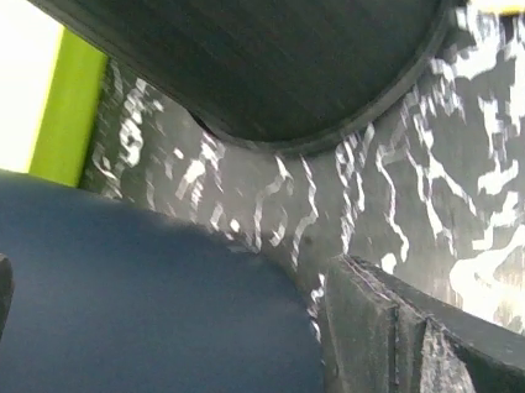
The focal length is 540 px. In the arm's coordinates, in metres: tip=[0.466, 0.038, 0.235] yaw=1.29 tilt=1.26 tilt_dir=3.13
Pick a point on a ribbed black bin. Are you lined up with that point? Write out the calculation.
Ribbed black bin: pixel (274, 3)
Where the gripper would land if lowered vertically: (414, 312)
Error right in the image ≈ -0.010 m
Error up in the image ≈ 0.142 m
Image right, in the arm's axes = (cos(yaw), sin(yaw)) = (cos(1.29), sin(1.29)) = (0.277, 0.961)
Image up, in the arm's axes = (-sin(yaw), cos(yaw)) = (-0.961, 0.277)
Move = error right · image right + error up · image up = -0.010 · (0.277, 0.961) + 0.142 · (-0.961, 0.277) = (-0.139, 0.030) m
New position = tip + move = (0.466, 0.038) + (-0.139, 0.030) = (0.327, 0.068) m
Length of the move = √((-0.139)² + 0.030²) = 0.142 m
Lined up (within 0.02 m)? 0.142 ≥ 0.02, so no
